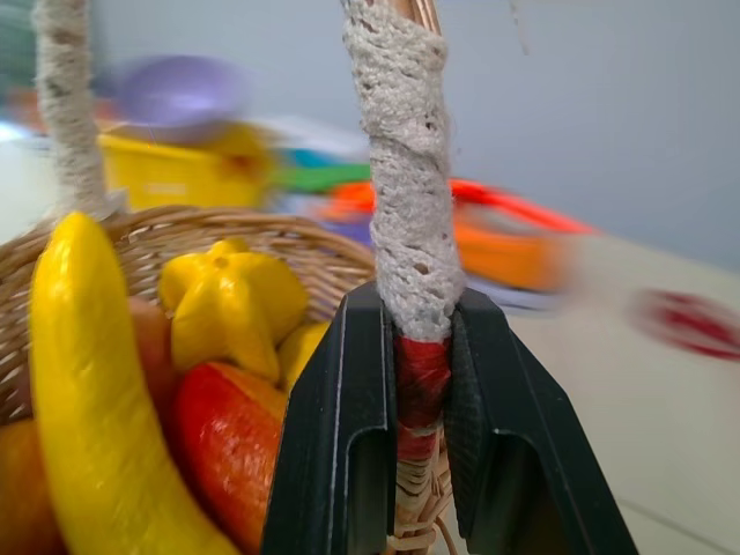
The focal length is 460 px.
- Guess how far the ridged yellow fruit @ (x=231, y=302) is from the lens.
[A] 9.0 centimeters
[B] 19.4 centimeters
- B
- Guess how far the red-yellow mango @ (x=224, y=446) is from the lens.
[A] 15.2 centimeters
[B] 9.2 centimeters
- A
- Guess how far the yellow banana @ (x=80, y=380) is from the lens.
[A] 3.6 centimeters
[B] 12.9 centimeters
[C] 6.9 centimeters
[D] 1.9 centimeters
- B
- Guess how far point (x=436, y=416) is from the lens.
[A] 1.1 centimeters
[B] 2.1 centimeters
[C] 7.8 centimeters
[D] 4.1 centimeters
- C
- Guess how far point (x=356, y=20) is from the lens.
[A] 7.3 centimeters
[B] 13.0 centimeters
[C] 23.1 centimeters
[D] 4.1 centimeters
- A
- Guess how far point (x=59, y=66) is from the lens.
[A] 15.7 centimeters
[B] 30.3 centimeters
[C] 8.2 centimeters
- A
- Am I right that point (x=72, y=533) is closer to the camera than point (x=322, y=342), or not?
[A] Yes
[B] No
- B
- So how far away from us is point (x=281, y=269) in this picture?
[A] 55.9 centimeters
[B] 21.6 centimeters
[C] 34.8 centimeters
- B
